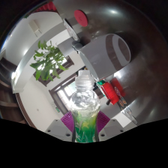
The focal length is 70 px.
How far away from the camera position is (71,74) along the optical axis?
157.37 inches

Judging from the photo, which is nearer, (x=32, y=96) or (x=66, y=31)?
(x=66, y=31)

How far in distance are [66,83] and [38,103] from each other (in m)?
2.172

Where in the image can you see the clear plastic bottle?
(82,101)

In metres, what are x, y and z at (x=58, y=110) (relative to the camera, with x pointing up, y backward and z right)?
(-1.873, -4.033, -1.773)

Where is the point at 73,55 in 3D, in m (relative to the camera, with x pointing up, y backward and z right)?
(1.826, -3.889, -0.675)

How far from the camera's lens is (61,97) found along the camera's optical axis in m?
4.254

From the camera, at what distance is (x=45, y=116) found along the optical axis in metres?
2.674

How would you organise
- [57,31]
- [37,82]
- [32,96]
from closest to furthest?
[57,31] → [32,96] → [37,82]

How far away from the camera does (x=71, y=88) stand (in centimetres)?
419.0

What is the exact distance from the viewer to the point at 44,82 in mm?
3792

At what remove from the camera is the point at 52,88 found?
427.2cm

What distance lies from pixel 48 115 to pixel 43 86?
78.45 inches

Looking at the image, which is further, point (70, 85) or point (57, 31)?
point (70, 85)

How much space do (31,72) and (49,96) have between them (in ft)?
9.808

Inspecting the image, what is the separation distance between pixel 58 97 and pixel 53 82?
107.1cm

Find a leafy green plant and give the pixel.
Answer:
(47, 61)

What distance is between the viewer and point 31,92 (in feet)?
8.278

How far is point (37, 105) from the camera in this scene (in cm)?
255.3
